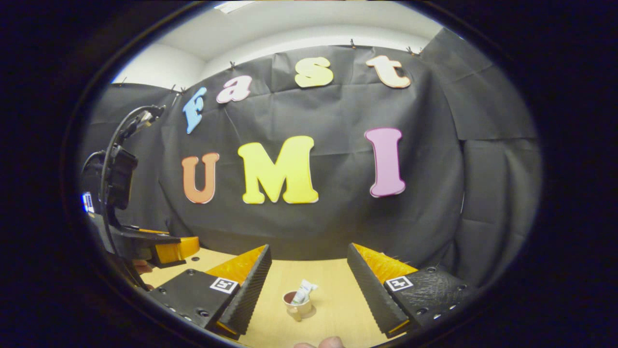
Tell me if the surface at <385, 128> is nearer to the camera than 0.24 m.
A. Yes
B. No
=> B
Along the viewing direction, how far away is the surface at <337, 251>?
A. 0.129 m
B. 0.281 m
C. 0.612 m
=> C
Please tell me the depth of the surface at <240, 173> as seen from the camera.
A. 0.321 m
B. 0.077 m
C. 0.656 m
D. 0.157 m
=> C
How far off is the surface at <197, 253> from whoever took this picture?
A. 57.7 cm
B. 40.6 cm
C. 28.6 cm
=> A
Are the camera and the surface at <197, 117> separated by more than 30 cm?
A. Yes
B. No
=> A
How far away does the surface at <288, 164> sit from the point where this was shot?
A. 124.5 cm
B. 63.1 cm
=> B
